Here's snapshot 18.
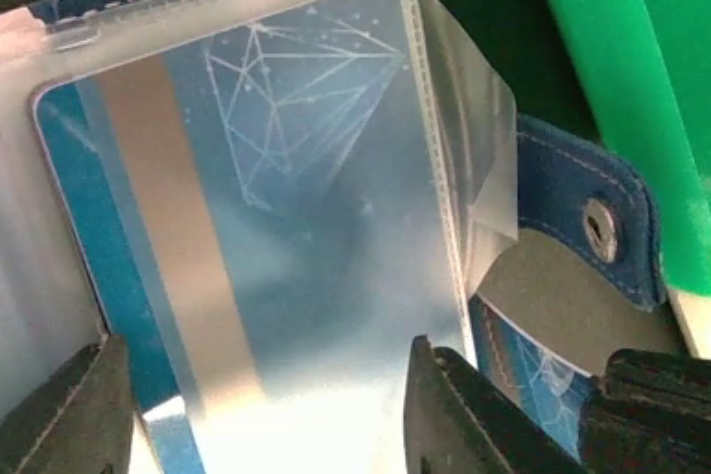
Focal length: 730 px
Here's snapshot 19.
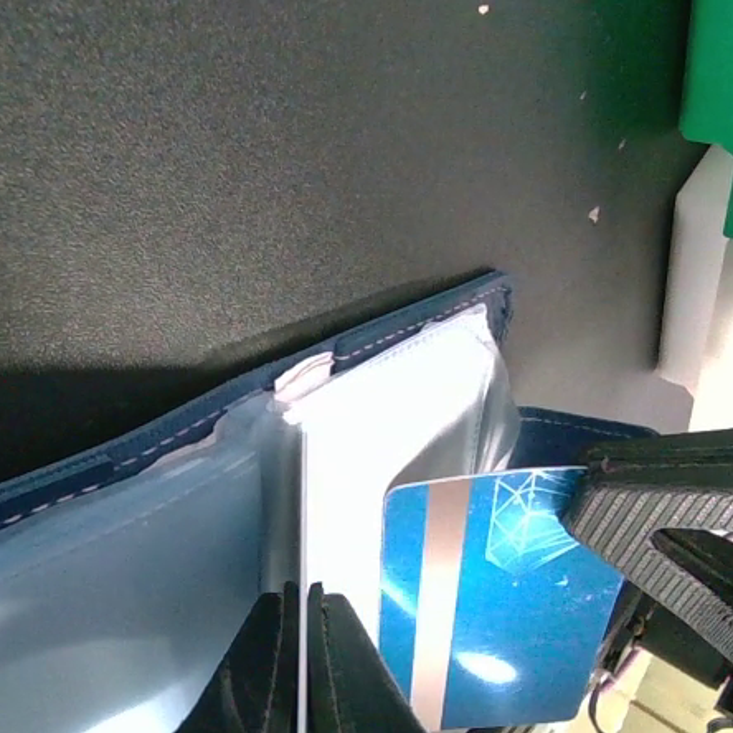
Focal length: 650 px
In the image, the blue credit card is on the right.
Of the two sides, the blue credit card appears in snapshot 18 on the left.
